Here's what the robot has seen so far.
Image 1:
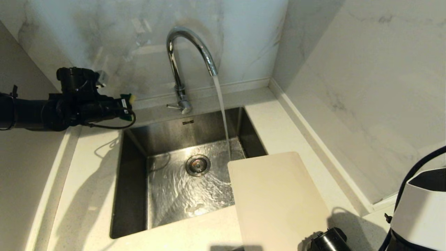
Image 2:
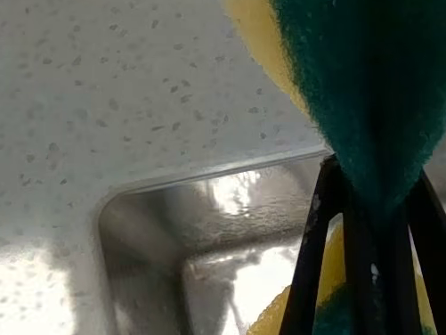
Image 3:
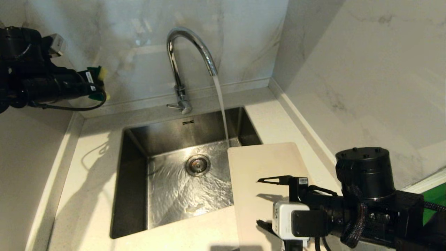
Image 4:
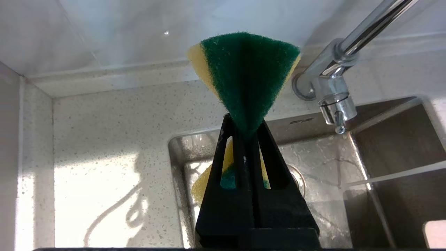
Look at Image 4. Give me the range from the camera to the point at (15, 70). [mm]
The depth is 290 mm.
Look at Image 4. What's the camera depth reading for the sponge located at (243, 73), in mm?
About 88 mm from the camera.
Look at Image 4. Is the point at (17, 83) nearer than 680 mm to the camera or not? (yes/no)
Yes.
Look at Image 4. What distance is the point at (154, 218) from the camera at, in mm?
I'd say 311 mm.
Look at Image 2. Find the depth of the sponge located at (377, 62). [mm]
Its depth is about 89 mm.
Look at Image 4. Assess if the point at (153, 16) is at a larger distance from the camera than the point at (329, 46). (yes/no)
No.
